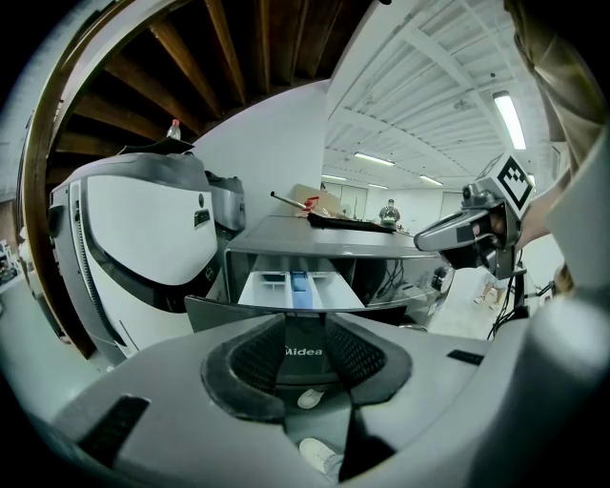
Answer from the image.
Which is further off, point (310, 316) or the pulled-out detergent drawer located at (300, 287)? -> pulled-out detergent drawer located at (300, 287)
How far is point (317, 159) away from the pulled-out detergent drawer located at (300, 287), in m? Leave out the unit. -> 1.63
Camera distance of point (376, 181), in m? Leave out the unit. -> 4.66
